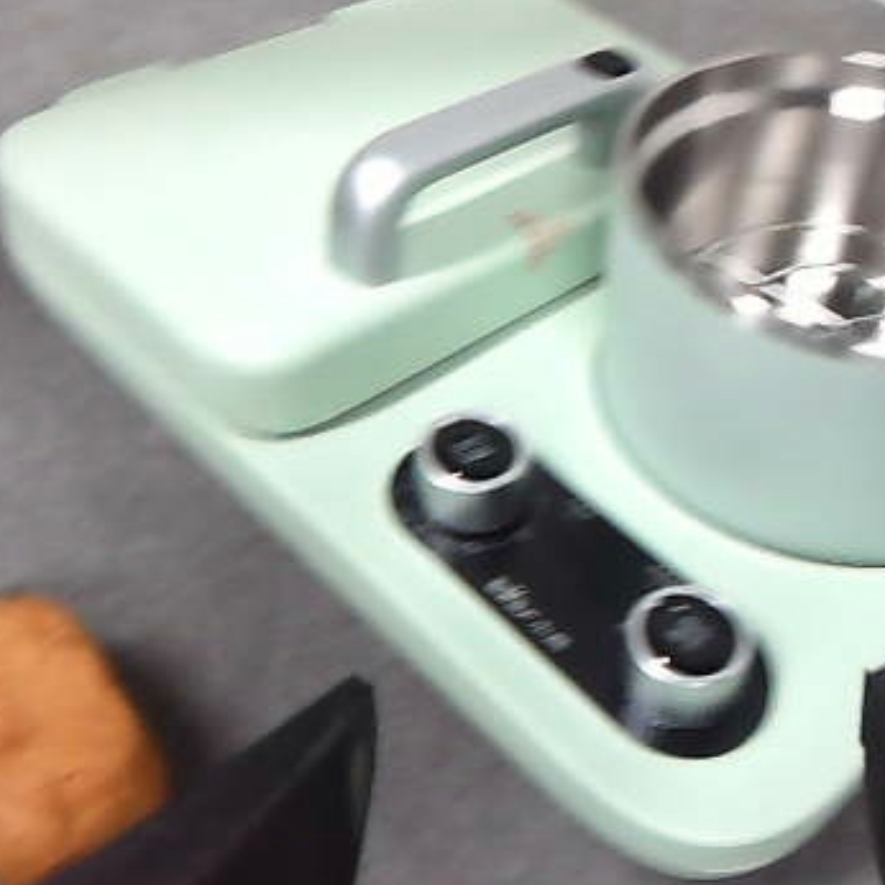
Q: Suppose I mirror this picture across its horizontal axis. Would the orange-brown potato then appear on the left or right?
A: left
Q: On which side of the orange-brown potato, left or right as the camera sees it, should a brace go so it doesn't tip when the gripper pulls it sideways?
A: right
